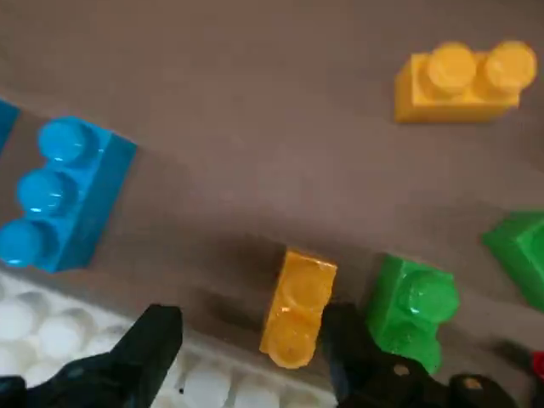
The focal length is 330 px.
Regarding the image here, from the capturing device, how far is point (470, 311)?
226mm

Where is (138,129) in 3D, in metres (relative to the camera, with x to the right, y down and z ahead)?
(-0.099, -0.056, 0.237)

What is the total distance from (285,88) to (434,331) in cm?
18.2

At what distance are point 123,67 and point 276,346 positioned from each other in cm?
21.8

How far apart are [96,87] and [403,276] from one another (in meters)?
0.25

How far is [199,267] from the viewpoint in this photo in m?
0.23

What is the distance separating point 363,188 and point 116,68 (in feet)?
0.65

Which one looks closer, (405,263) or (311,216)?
(405,263)

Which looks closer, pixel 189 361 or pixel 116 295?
pixel 189 361

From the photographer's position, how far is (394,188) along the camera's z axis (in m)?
0.23

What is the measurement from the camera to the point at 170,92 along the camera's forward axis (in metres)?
0.24

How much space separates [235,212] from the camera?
233 mm

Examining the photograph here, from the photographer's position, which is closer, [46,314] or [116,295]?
[46,314]

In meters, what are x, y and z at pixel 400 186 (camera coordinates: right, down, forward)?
(0.088, -0.015, 0.230)

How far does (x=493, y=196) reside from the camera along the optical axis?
228mm

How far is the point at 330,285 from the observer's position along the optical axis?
183 millimetres

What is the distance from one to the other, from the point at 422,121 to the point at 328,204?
0.284 feet

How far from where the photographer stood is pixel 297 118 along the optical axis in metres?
0.23

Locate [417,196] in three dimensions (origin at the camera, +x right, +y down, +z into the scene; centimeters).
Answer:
(10.0, -0.8, 23.0)

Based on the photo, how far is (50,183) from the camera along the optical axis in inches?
7.25

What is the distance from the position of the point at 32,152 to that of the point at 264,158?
0.560ft
